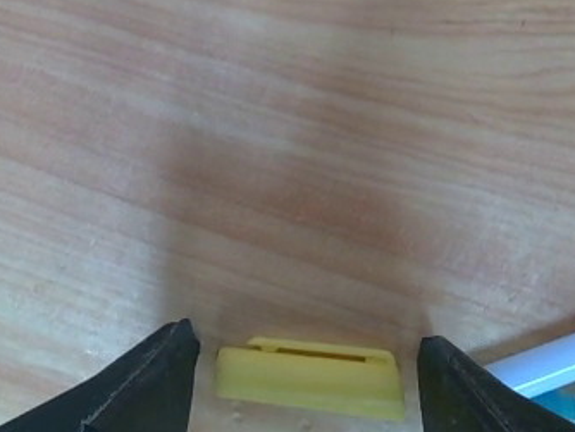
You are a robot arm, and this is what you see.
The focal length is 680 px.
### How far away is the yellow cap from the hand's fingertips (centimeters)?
0.8 cm

